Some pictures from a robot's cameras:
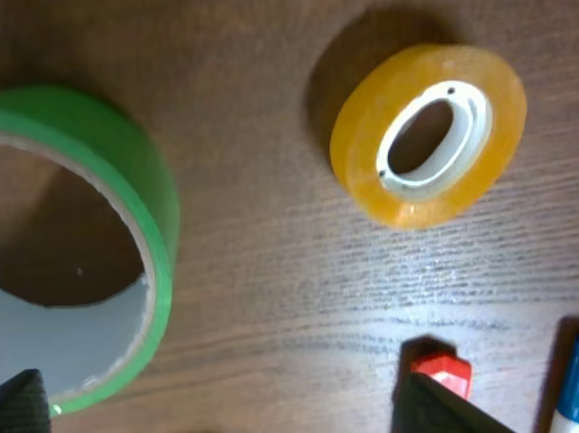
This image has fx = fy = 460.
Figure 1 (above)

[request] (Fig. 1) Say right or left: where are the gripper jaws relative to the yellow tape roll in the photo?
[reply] left
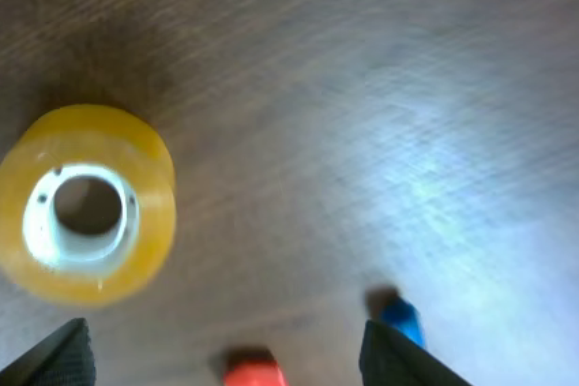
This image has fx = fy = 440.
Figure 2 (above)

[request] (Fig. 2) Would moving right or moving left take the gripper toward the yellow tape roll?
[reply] left
